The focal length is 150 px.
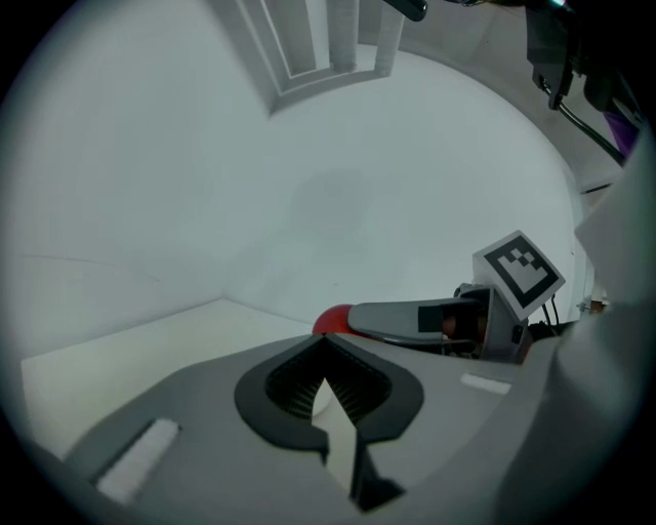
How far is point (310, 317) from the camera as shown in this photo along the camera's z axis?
20.67 inches

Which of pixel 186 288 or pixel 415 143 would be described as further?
pixel 415 143

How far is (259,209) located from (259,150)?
26.1 centimetres

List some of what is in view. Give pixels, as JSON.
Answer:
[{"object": "apple", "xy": [330, 321]}]

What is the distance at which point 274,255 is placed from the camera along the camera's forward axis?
51.4cm

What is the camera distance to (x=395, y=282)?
1.622ft

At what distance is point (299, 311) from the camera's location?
52.5 centimetres

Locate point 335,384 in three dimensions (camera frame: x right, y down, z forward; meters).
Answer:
(0.006, 0.087, 0.092)

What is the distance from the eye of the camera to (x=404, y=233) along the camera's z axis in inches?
18.83

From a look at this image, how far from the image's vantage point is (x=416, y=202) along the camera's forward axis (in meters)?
0.466

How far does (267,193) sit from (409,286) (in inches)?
23.61

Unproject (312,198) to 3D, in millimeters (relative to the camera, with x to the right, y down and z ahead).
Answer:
(-50, -210, 497)

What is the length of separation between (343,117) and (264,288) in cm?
74.9

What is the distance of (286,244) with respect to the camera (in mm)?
509

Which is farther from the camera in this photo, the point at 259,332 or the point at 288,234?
the point at 288,234

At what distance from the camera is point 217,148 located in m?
0.367

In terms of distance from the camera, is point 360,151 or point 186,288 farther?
point 360,151

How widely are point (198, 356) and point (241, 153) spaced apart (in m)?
0.640
